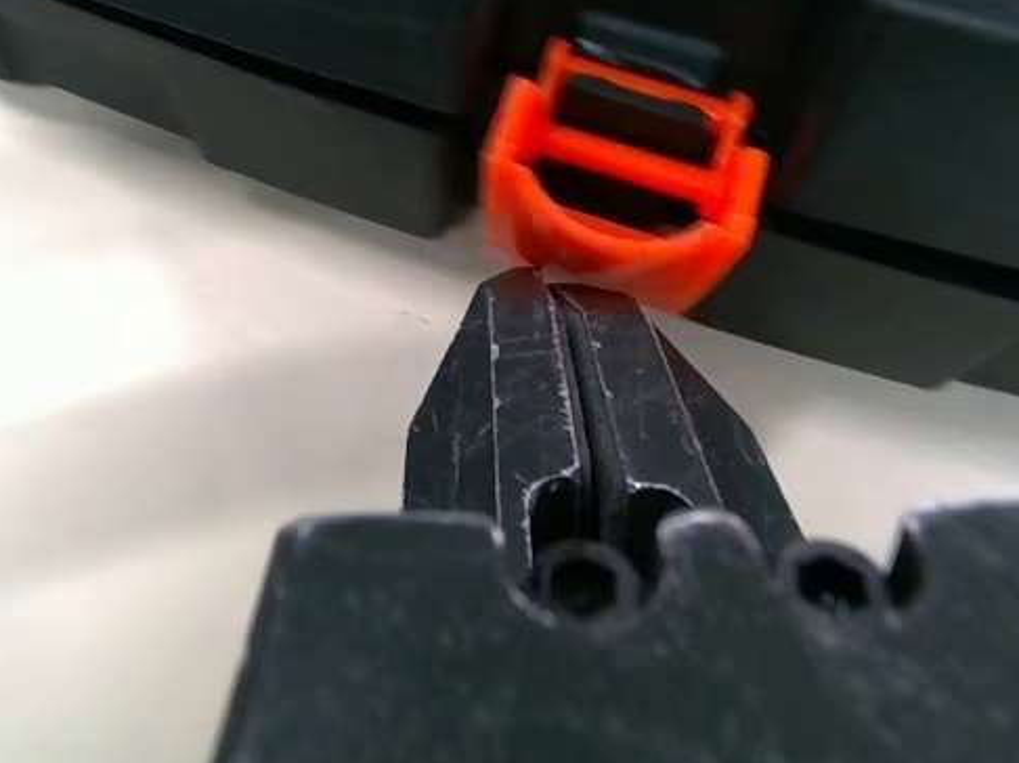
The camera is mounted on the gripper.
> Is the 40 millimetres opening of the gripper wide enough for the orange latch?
yes
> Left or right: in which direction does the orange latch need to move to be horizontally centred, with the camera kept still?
left
